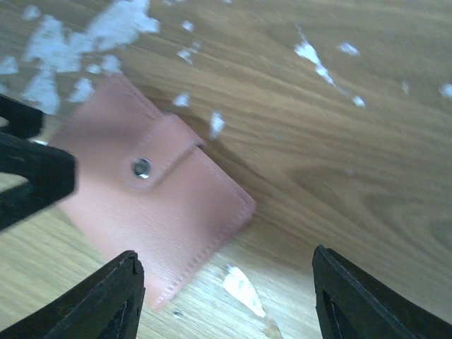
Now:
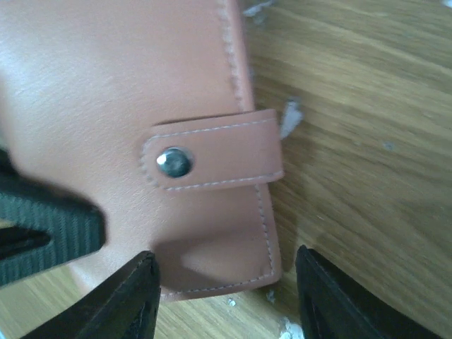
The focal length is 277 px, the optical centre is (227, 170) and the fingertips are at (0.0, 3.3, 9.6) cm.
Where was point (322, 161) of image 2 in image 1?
[240, 150]
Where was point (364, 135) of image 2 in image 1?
[263, 131]
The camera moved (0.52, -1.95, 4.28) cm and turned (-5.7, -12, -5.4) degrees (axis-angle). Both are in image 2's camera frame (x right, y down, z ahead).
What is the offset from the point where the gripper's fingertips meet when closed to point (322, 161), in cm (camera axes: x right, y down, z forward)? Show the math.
Same point in image 1: (240, 150)
Lens distortion: small
With the camera's turn undone = (240, 150) rotated by (5.7, 12, 5.4) degrees = (303, 125)
Parallax in y = 125 - 161 = -36 px
Pixels from centre = 125 - 170 = -45 px
Depth = (focal length * move down - pixels from centre * move ahead) / parallax = (277 * (-1.95) - (-45) * 4.28) / (-36) = (-540.15 - (-192.6)) / (-36) = -347.55 / (-36) = 9.7 cm
Right of the camera = (x - centre x) * depth / focal length = (322 - 227) * 9.7 / 277 = 3.3 cm
Down from the camera = (y - centre y) * depth / focal length = (161 - 170) * 9.7 / 277 = -0.3 cm
Offset = (right, down, depth) - fingertips = (3.3, -0.3, 9.7) - (0.0, 3.3, 9.6) = (3.3, -3.6, 0.1) cm
If I closed now, would that point be between the fingertips? no
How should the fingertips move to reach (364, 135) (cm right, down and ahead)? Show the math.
Same point in image 1: (263, 131)
Lens distortion: small
With the camera's turn undone = (263, 131) rotated by (5.7, 12, 5.4) degrees = (331, 106)
Parallax in x = 331 - 364 = -33 px
Pixels from centre = 331 - 227 = 104 px
Depth = (focal length * move right - pixels from centre * move ahead) / parallax = (277 * 0.52 - 104 * 4.28) / (-33) = (144.04 - 445.12) / (-33) = -301.08 / (-33) = 9.1 cm
Right of the camera = (x - centre x) * depth / focal length = (364 - 227) * 9.1 / 277 = 4.5 cm
Down from the camera = (y - centre y) * depth / focal length = (135 - 170) * 9.1 / 277 = -1.1 cm
Offset = (right, down, depth) - fingertips = (4.5, -1.1, 9.1) - (0.0, 3.3, 9.6) = (4.5, -4.4, -0.5) cm
If I closed now, would that point be between the fingertips? no
